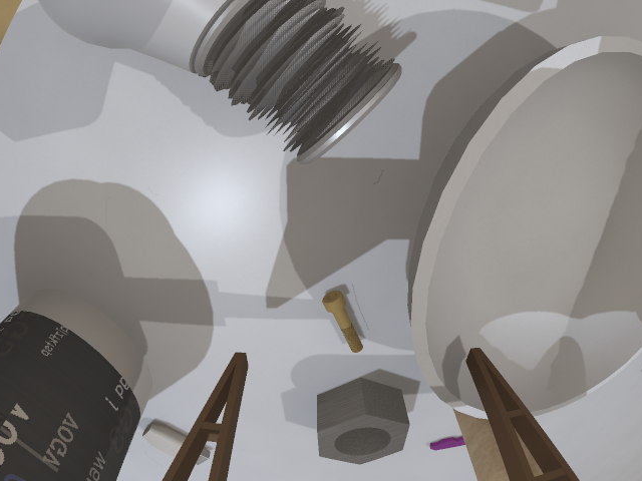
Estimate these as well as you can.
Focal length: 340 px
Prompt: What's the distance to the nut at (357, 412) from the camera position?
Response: roughly 4.0 inches

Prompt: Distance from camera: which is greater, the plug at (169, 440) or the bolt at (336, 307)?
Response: the plug

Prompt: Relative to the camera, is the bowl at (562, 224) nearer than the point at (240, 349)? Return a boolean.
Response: true

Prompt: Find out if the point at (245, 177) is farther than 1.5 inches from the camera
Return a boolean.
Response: true

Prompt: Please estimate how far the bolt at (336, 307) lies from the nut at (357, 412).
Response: roughly 1.6 inches

